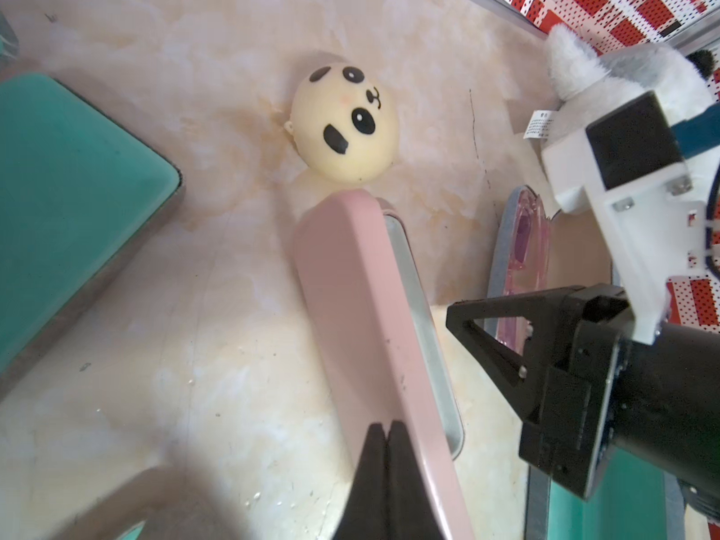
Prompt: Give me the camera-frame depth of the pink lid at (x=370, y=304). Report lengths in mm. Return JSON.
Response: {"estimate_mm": 116}

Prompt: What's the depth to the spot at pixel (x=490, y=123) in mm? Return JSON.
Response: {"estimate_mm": 285}

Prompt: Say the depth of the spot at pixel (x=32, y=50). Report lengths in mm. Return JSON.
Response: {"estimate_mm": 148}

